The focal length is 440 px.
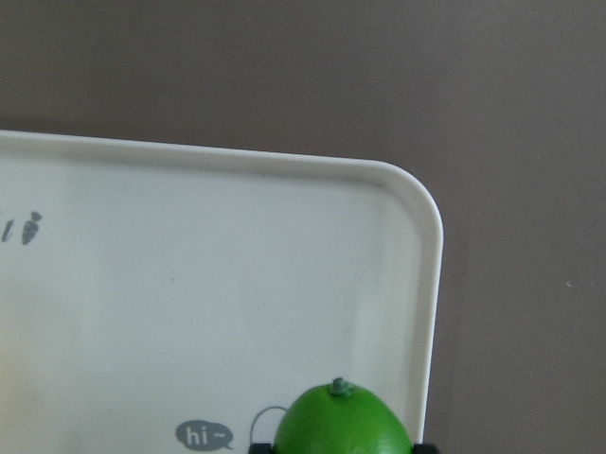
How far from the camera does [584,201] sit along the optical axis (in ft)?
0.671

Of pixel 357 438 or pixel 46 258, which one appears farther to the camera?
pixel 46 258

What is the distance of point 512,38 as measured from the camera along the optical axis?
19.9cm

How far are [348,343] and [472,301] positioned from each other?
63mm

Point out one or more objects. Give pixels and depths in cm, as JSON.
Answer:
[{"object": "tray", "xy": [238, 285], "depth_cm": 21.0}, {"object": "green lemon", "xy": [343, 420], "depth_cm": 13.8}]

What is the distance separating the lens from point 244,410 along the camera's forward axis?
8.42 inches

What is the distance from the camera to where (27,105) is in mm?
209

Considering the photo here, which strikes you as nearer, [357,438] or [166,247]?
[357,438]

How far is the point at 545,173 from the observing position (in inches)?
8.03

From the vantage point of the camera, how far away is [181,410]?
0.215 meters

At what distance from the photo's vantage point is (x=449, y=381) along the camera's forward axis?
0.213 meters

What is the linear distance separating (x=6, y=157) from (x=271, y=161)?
12.7 centimetres

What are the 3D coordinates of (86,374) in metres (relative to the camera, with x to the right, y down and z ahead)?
(-0.107, 0.073, 0.215)

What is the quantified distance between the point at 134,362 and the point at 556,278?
207mm

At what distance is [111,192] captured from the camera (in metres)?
0.209

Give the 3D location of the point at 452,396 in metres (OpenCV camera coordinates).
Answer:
(0.072, 0.084, 0.214)

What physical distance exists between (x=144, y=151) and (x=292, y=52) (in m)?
0.083
